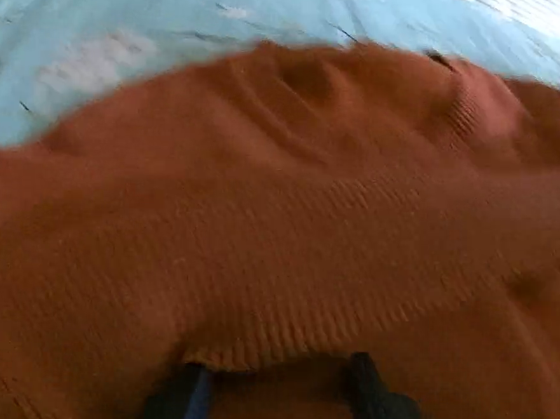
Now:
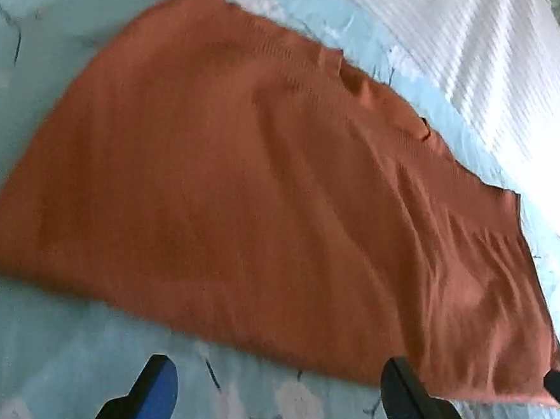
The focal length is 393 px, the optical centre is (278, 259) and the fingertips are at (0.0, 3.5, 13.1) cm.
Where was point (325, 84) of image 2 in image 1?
[271, 118]
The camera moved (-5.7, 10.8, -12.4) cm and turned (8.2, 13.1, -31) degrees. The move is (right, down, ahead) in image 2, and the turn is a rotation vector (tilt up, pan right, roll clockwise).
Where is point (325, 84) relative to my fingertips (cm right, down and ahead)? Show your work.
Same point in image 1: (271, 118)
Lens distortion: too large to triangulate
Depth ≈ 31.8 cm
Right of the camera ≈ 4.1 cm
Down from the camera ≈ -15.4 cm
Offset = (right, down, depth) − fingertips = (4.1, -15.4, 31.8) − (0.0, 3.5, 13.1) = (4.1, -18.9, 18.7) cm
Would the fingertips close on that exact spot? no
